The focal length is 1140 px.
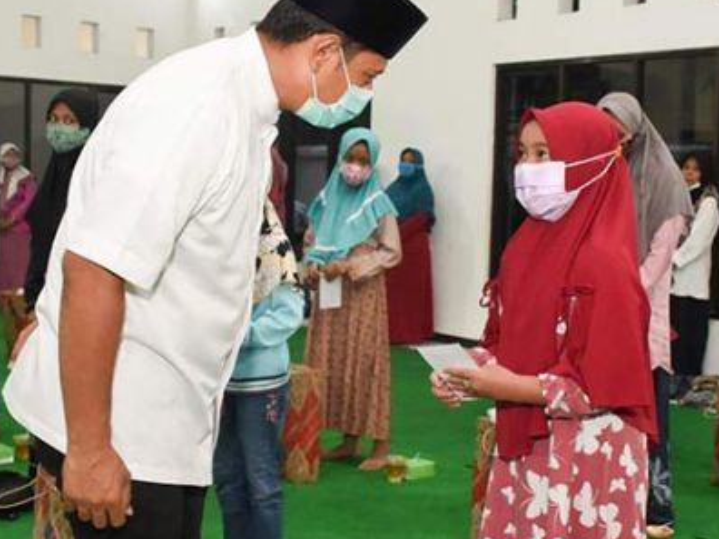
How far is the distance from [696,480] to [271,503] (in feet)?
7.91

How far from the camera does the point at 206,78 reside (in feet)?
5.25

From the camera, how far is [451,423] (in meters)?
5.92

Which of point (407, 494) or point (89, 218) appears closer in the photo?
point (89, 218)

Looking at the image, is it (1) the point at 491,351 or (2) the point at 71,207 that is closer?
(2) the point at 71,207

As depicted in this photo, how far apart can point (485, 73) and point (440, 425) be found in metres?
3.52

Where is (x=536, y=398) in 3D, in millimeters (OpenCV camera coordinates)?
(350, 255, 2229)

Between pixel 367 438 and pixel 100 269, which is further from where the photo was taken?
pixel 367 438

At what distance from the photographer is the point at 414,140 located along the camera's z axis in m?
9.21

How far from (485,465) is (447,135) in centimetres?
544

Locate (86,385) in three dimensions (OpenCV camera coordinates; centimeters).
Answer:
(-36, 15, 151)

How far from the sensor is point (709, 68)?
695cm

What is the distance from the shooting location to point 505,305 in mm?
2461

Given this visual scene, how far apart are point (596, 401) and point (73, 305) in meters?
1.12

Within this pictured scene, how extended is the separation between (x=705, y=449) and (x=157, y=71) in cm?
443

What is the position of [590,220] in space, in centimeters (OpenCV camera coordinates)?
(48, -10, 234)

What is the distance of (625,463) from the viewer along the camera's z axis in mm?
2327

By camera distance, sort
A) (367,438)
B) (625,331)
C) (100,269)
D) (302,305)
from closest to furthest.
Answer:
(100,269) → (625,331) → (302,305) → (367,438)

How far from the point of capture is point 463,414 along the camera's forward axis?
6143 millimetres

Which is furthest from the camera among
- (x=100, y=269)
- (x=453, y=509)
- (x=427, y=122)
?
(x=427, y=122)

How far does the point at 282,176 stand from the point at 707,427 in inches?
170

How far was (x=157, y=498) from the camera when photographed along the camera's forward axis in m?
1.65

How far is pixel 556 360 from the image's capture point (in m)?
2.30
